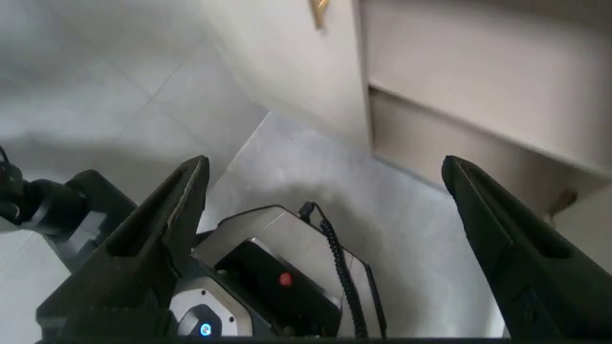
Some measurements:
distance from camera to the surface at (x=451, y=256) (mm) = 786
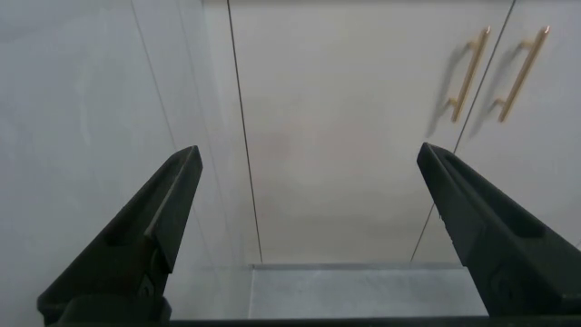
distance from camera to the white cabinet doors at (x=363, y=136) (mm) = 527
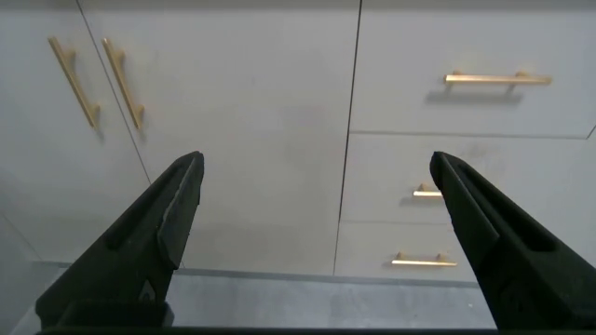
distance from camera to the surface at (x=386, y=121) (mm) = 488
